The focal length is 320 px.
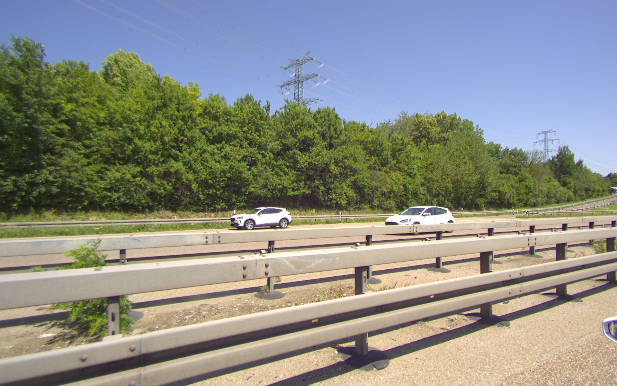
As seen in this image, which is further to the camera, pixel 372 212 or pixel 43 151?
pixel 372 212

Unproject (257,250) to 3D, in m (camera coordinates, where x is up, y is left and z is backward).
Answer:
(-1.64, 1.67, -9.86)

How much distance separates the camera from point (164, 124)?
81.2 feet

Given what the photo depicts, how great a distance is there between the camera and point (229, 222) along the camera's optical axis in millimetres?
23642

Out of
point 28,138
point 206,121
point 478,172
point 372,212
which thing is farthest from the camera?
point 478,172

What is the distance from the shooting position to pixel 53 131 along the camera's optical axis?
22.4 meters

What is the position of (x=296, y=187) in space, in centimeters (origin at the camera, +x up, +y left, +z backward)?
(78, 155, -3434)

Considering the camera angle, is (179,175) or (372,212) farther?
(372,212)

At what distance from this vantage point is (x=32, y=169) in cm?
2035

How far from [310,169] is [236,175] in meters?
8.36

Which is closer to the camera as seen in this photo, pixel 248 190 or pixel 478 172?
pixel 248 190

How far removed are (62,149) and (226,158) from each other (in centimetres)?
1142

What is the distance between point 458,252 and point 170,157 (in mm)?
25891

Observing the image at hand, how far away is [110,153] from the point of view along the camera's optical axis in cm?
2449

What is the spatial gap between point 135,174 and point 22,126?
22.6 ft

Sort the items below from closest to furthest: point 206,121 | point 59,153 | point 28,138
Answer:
point 28,138
point 59,153
point 206,121

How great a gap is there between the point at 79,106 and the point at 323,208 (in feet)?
77.3

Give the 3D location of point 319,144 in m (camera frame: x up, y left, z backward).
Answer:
(5.25, -0.94, -33.81)

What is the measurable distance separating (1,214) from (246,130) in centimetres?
1895

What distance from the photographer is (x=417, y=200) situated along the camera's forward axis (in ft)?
157

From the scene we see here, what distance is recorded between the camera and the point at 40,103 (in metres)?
20.3

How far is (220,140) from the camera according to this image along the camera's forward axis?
3555 cm

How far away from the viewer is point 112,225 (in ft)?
63.9
